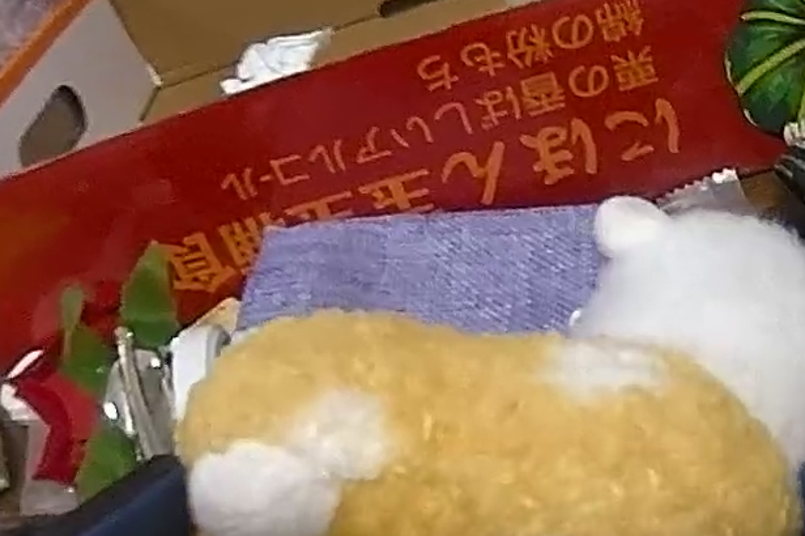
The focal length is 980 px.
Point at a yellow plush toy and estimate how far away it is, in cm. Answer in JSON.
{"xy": [554, 519], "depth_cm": 11.3}
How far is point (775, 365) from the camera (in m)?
0.140
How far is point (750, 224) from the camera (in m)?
0.168
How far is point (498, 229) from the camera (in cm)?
26.3
